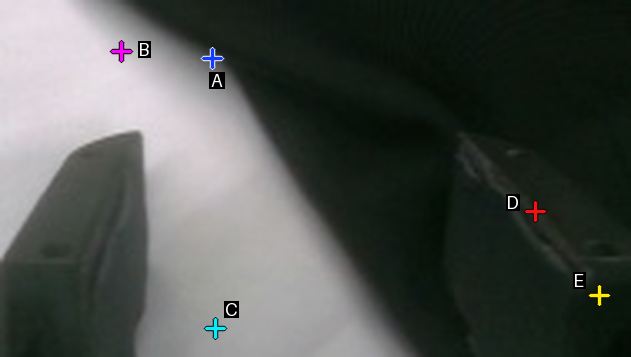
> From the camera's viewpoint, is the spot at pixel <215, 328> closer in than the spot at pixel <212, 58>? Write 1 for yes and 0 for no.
1
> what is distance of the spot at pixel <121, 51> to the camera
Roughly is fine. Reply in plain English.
About 4 in from the camera.
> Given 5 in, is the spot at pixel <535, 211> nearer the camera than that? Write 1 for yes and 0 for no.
1
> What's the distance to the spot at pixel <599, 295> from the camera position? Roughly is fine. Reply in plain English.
The camera is 3 in from the spot at pixel <599, 295>.
